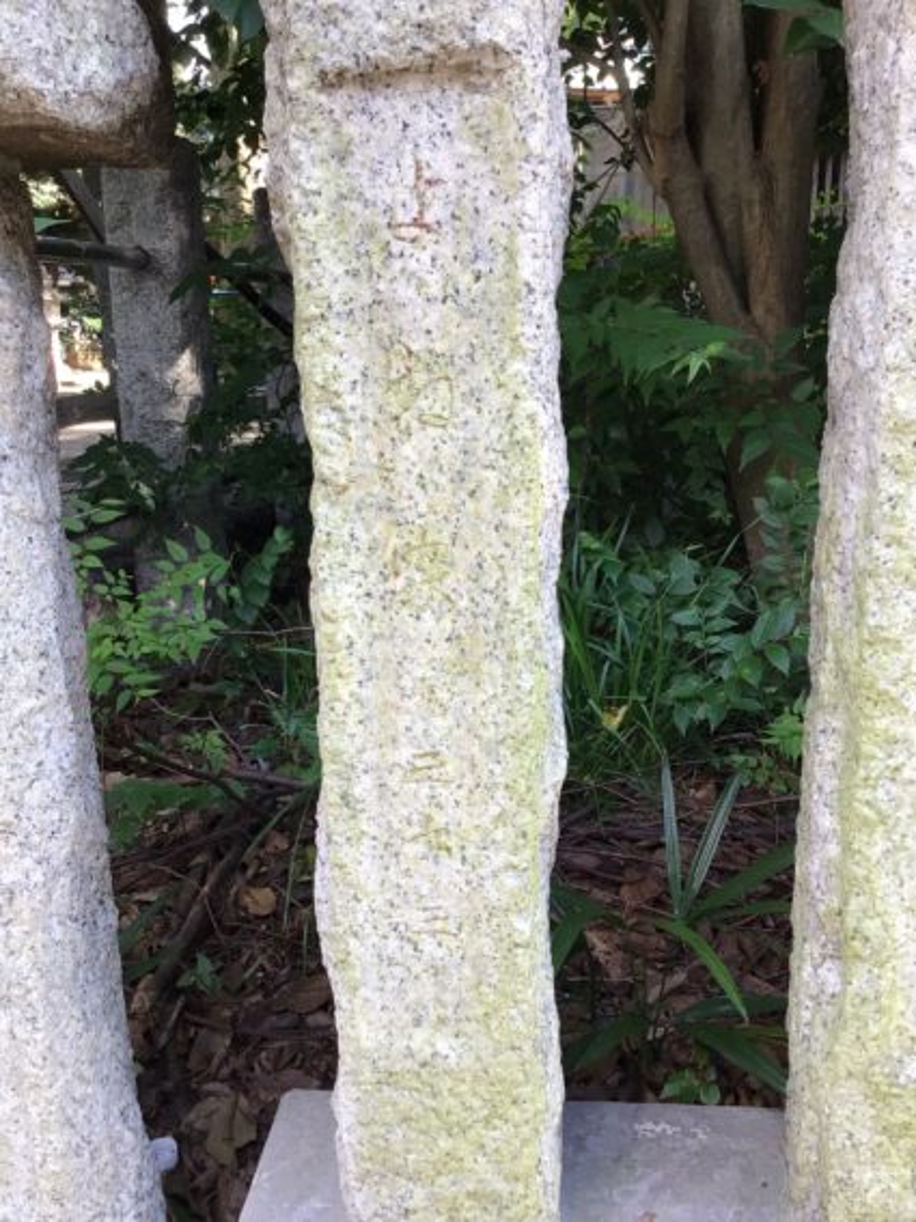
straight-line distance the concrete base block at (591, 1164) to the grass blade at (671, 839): 0.3 meters
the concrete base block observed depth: 1.4 meters
